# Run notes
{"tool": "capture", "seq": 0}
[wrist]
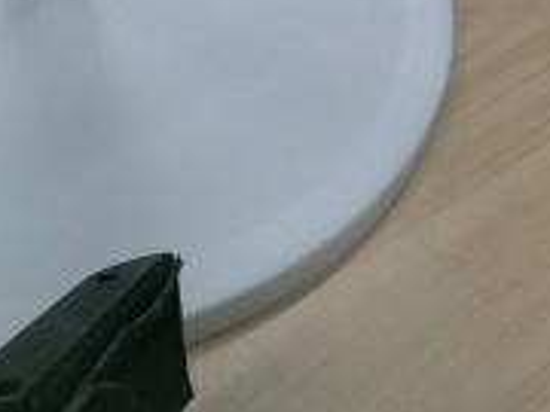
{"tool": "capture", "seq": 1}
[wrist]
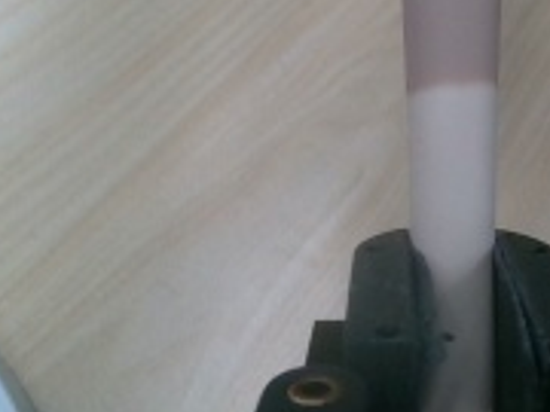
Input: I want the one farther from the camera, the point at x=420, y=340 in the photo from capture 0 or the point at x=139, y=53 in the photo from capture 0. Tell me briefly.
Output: the point at x=139, y=53 in the photo from capture 0
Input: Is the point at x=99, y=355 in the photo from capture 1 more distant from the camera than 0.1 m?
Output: Yes
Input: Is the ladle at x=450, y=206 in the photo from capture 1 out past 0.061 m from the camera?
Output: Yes
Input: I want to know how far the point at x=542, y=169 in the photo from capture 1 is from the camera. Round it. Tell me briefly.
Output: The depth is 0.22 m.
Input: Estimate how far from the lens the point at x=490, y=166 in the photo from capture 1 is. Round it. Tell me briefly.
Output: Depth: 0.09 m.
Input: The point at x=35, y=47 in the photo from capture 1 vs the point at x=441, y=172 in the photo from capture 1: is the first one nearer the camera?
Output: No
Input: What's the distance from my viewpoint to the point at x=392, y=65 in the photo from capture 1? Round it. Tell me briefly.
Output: Looks like 0.24 m.
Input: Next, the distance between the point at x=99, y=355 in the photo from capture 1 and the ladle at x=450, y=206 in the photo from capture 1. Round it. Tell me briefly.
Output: I'd say 0.13 m.
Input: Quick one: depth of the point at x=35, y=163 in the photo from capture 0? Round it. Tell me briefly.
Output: Roughly 0.15 m.
